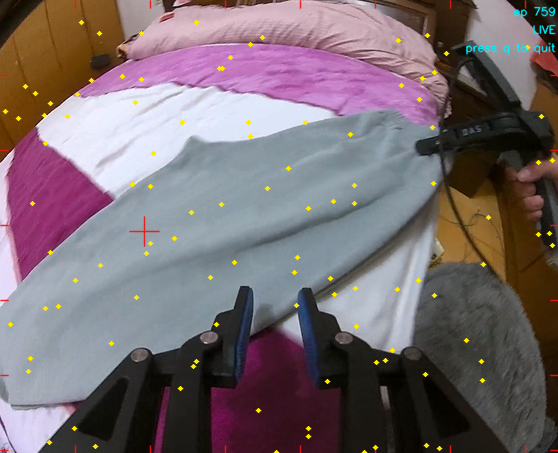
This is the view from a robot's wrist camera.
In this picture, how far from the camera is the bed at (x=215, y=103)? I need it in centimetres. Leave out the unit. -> 34.0
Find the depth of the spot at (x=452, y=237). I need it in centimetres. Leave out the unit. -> 73.9
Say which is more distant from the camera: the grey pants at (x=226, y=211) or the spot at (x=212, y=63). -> spot at (x=212, y=63)
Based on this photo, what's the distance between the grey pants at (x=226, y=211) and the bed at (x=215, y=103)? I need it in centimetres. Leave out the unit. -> 25.2
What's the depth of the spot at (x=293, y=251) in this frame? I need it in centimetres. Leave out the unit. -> 16.8
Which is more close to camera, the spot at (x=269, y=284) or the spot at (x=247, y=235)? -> spot at (x=269, y=284)
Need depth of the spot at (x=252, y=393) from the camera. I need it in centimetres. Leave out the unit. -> 11.2
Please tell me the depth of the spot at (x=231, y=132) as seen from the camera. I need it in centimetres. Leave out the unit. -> 27.8
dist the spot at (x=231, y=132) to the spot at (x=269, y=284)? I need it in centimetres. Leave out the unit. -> 21.2
